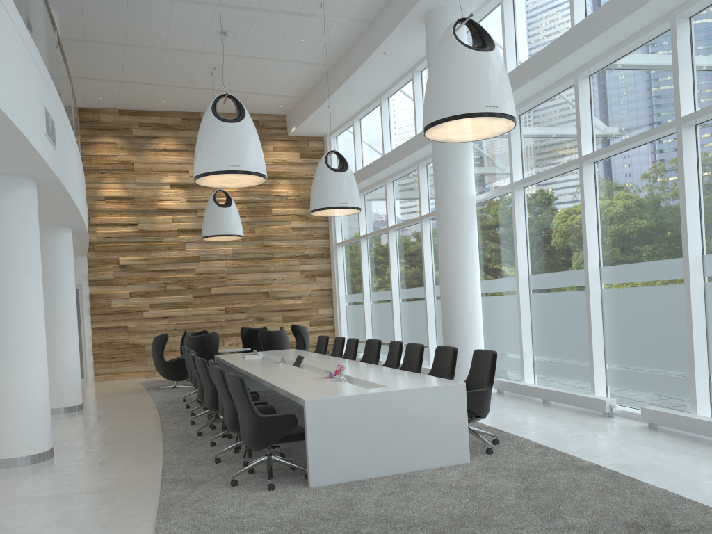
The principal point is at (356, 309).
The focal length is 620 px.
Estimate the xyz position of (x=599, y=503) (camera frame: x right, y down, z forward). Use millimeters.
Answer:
(1708, 1355, 4321)

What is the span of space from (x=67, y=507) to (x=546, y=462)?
159 inches

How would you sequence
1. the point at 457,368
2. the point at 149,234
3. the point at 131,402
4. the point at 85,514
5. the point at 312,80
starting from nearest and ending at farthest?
the point at 85,514, the point at 457,368, the point at 131,402, the point at 312,80, the point at 149,234

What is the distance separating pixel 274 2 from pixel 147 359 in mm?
8978

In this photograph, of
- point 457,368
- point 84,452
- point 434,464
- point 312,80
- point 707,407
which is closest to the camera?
point 434,464

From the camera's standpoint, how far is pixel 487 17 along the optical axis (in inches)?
393

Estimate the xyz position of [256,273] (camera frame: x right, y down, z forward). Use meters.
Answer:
(-2.61, -0.95, 16.26)

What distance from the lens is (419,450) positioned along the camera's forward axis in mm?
5418

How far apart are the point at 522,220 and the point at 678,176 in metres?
3.10

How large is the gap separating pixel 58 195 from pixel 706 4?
7510 millimetres

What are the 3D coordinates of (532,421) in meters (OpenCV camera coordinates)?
(2.11, 1.33, 7.34)

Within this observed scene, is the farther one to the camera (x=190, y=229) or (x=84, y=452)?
(x=190, y=229)

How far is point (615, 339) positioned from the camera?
24.9ft

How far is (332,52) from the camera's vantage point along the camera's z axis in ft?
41.4

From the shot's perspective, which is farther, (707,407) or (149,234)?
(149,234)

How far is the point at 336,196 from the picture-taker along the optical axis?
10.0 meters

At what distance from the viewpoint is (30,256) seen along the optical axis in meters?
6.68

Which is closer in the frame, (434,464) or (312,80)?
(434,464)

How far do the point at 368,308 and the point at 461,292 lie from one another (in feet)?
18.4

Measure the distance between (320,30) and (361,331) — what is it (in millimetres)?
7242

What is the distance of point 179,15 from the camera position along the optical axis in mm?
10706

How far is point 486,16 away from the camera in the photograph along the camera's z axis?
999 centimetres

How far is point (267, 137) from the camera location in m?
16.3
